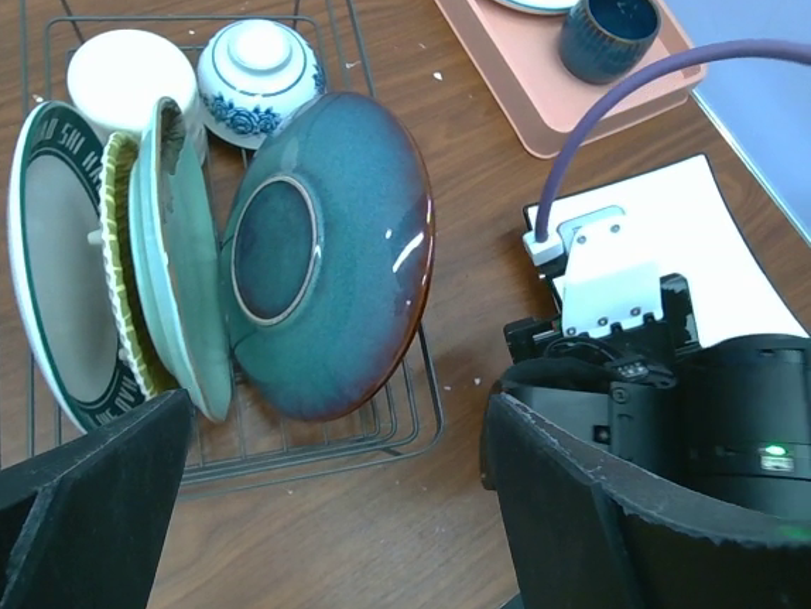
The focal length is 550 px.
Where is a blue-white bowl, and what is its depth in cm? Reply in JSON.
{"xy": [260, 69], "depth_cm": 43.1}
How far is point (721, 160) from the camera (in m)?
0.597
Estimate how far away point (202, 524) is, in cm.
39.6
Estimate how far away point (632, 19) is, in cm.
54.1
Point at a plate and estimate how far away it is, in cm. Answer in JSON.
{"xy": [328, 238], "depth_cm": 30.9}
